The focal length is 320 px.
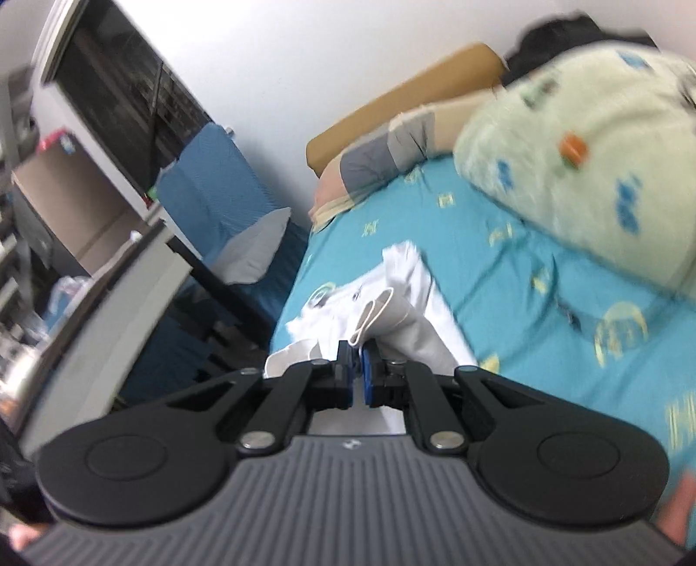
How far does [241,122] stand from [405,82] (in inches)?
29.85

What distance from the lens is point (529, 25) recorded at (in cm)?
79.6

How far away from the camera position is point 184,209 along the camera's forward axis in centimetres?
154.5

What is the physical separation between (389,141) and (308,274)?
0.44 meters

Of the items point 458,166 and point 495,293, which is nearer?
point 495,293

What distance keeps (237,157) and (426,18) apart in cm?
92.2

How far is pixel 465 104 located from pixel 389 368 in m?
0.90

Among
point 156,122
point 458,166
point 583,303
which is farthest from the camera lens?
point 156,122

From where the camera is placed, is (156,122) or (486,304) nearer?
(486,304)

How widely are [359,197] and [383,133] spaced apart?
0.687 ft

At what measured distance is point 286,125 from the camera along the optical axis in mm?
1282

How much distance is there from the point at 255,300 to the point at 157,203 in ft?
3.80

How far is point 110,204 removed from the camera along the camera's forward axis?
164.0 centimetres

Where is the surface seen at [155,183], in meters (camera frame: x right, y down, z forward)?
(-1.226, -0.536, 1.676)

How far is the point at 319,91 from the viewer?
1.16 meters

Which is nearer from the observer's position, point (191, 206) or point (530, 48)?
point (530, 48)

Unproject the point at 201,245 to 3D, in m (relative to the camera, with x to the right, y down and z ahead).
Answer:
(-0.859, -0.144, 1.687)

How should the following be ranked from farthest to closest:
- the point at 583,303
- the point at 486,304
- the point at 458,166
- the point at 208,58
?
the point at 208,58, the point at 458,166, the point at 486,304, the point at 583,303

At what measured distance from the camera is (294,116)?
124.7 centimetres

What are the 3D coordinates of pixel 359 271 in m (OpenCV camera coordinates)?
(0.013, 0.002, 0.677)

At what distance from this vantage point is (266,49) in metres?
1.06

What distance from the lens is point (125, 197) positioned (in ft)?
5.71

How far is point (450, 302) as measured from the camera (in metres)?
0.46
